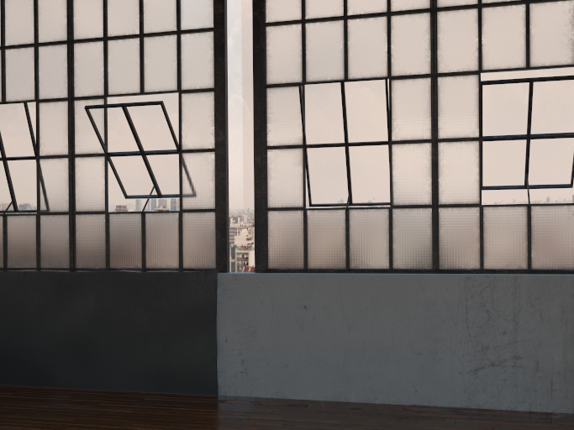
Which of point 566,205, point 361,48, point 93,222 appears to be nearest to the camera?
point 566,205

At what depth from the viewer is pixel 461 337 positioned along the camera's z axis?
495 centimetres

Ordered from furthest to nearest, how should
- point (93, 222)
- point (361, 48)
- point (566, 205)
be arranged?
point (93, 222) → point (361, 48) → point (566, 205)

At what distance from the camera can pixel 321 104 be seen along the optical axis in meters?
5.27

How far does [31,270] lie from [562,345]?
3.90m

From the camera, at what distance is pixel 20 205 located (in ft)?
20.1

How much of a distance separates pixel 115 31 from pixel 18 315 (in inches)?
92.1

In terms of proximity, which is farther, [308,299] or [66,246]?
[66,246]

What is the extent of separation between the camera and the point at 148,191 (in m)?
6.00

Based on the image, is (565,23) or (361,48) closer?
(565,23)

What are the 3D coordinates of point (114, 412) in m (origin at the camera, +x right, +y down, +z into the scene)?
(-1.14, 1.30, 4.85)

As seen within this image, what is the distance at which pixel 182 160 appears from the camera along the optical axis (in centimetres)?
563

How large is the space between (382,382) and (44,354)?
2.61 m

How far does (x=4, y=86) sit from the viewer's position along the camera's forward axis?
19.8 feet

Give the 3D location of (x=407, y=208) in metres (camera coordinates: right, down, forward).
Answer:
(0.84, -0.04, 5.21)

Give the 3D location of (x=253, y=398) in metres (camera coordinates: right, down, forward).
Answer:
(-0.24, 1.31, 5.25)

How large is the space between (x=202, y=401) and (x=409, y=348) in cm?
148

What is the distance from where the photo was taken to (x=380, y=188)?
537cm

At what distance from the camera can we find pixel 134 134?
5580mm

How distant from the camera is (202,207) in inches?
220

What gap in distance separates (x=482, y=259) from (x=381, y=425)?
1354 millimetres

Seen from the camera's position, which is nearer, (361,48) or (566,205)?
(566,205)

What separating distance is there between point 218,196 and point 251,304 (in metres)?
0.85
